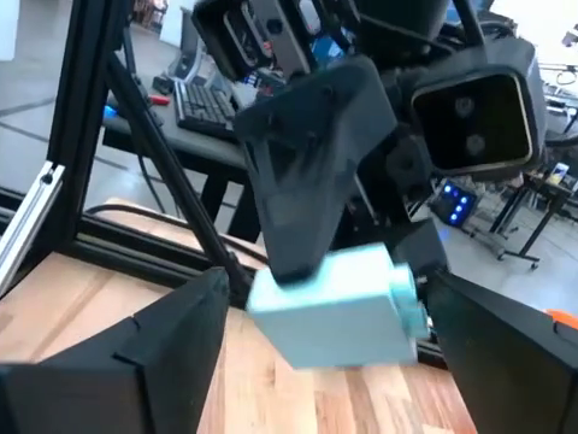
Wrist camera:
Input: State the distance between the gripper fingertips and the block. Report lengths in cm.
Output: 1.1 centimeters
